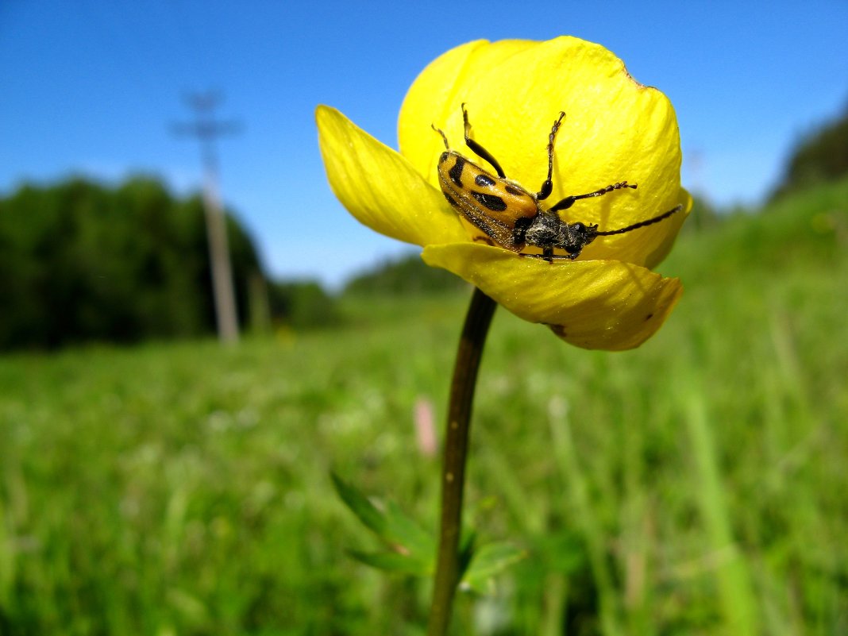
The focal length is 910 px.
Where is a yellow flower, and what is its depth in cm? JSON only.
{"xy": [520, 141], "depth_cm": 7.1}
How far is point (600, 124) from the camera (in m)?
0.069
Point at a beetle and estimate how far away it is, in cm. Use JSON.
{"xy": [519, 203], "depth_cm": 7.5}
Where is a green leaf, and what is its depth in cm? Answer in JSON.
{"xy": [390, 533], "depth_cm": 7.7}
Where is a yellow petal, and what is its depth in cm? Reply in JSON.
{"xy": [584, 136], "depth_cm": 6.9}
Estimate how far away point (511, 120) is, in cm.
7.1
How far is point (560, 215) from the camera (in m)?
0.076
